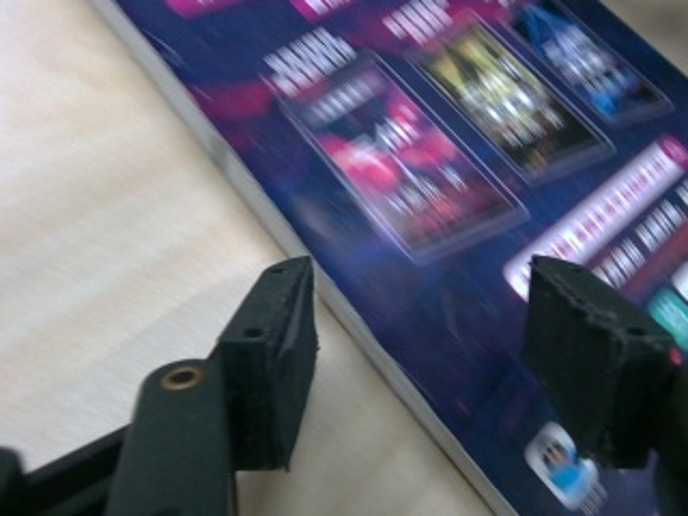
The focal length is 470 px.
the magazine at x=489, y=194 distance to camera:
13.1 centimetres.
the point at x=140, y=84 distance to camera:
14.4 centimetres.
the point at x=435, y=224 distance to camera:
11.5 centimetres.
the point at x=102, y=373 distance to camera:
10.7 centimetres.
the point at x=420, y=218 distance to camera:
11.5 centimetres.
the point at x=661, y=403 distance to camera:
6.4 centimetres.
